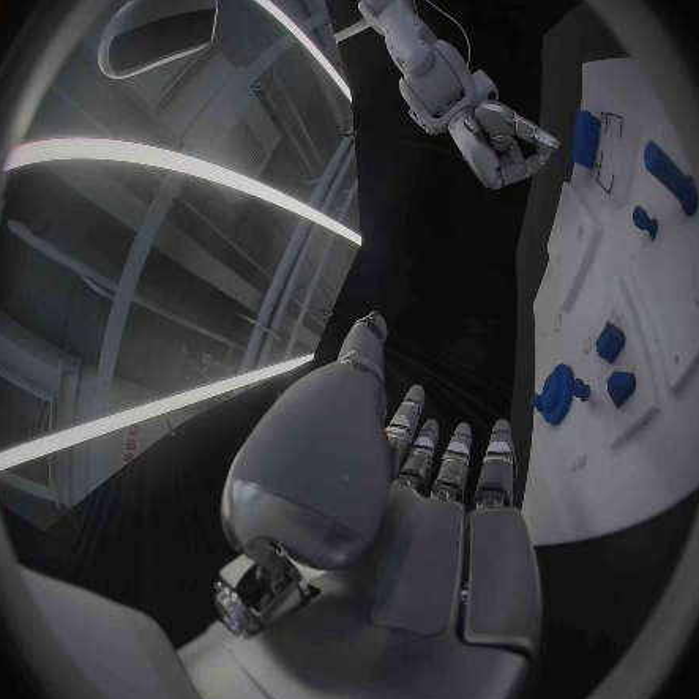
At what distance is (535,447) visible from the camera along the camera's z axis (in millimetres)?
202

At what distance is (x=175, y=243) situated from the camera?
161.0cm

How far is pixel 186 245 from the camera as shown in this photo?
1.72m

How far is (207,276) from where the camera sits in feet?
6.68

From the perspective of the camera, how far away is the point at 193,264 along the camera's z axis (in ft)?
6.07
